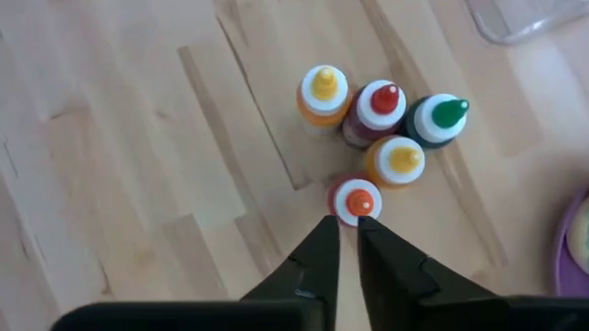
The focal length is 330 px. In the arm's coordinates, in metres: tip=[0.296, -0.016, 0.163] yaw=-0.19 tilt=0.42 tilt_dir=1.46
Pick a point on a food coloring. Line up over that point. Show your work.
Food coloring: pixel (380, 129)
Where the gripper would land: (341, 211)
Offset right in the image ≈ 0.021 m
Offset up in the image ≈ 0.054 m
Image right, in the arm's axes = (cos(yaw), sin(yaw)) = (cos(-0.19), sin(-0.19)) = (0.982, -0.189)
Image up, in the arm's axes = (-sin(yaw), cos(yaw)) = (0.189, 0.982)
Move = offset right * image right + offset up * image up = 0.021 * (0.982, -0.189) + 0.054 * (0.189, 0.982) = (0.031, 0.049) m
Target = tip + move = (0.296, -0.016) + (0.031, 0.049) = (0.327, 0.033) m
Length of the move = sqrt(0.031^2 + 0.049^2) = 0.058 m
Lined up already (within 0.02 m)? 0.058 >= 0.02, so no
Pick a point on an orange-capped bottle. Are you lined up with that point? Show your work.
Orange-capped bottle: pixel (358, 202)
Where the gripper would land: (341, 211)
Offset right in the image ≈ 0.007 m
Offset up in the image ≈ 0.010 m
Image right, in the arm's axes = (cos(yaw), sin(yaw)) = (cos(-0.19), sin(-0.19)) = (0.982, -0.189)
Image up, in the arm's axes = (-sin(yaw), cos(yaw)) = (0.189, 0.982)
Move = offset right * image right + offset up * image up = 0.007 * (0.982, -0.189) + 0.010 * (0.189, 0.982) = (0.009, 0.008) m
Target = tip + move = (0.296, -0.016) + (0.009, 0.008) = (0.305, -0.008) m
Length of the move = sqrt(0.009^2 + 0.008^2) = 0.012 m
Lined up (within 0.02 m)? 0.012 < 0.02, so yes
